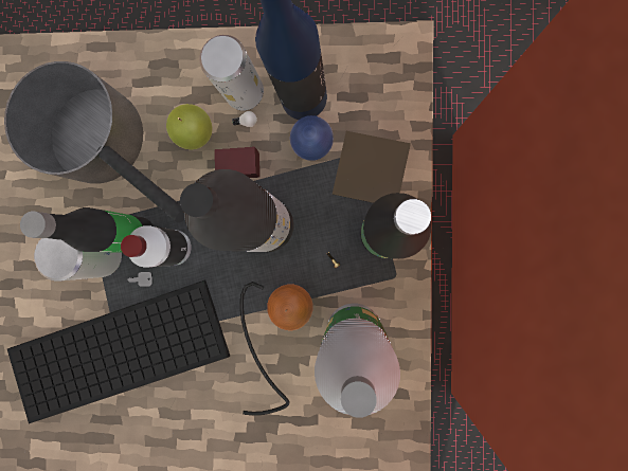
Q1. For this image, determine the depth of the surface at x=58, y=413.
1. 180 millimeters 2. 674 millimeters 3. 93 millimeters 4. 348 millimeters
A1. 2

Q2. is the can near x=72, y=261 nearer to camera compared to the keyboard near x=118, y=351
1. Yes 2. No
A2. 1

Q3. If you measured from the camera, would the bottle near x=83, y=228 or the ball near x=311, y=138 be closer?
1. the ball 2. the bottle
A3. 2

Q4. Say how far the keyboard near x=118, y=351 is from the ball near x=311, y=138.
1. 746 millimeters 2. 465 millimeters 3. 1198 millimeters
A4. 2

